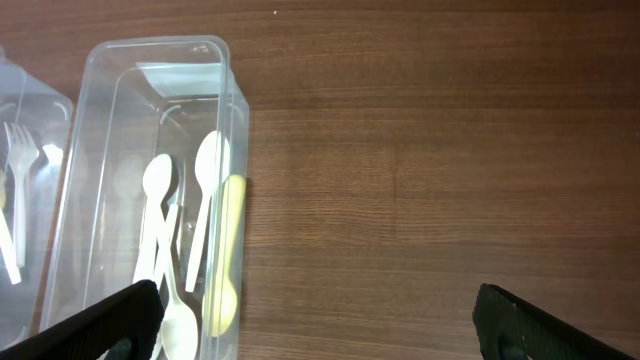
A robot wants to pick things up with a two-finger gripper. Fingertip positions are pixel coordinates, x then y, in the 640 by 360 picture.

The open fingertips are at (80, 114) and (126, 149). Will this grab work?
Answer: Yes

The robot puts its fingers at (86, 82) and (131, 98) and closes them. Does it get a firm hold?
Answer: Yes

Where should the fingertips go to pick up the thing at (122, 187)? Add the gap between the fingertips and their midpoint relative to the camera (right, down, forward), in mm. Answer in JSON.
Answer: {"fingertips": [[210, 142], [255, 161]], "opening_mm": 48, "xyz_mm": [-78, -25, 297]}

